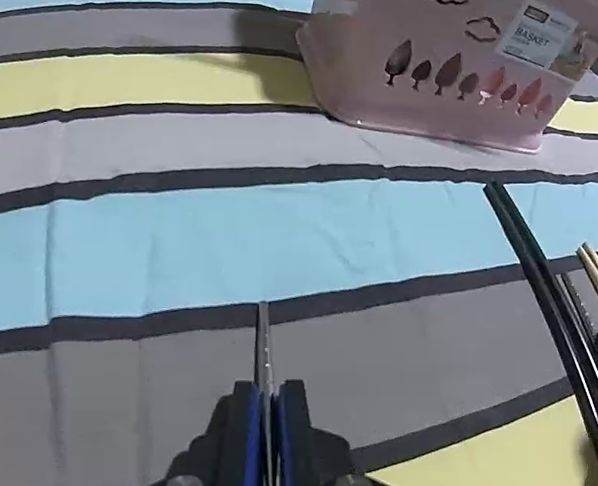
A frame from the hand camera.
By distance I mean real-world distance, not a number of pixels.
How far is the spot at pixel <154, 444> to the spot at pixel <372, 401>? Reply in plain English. It comes to 0.062 metres.
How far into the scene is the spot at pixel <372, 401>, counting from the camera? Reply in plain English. It's about 0.128 metres away.
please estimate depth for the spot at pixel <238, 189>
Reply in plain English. Depth: 0.166 metres.
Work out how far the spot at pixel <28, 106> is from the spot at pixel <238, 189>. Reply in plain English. About 0.102 metres, straight-line.
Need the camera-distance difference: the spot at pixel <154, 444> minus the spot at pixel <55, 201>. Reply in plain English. Roughly -0.038 metres.
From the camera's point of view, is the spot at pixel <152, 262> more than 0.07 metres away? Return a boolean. True
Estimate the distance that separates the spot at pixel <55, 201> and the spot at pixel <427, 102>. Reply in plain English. I'd say 0.174 metres.
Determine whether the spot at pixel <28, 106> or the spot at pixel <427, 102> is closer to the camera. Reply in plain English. That's the spot at pixel <28, 106>.
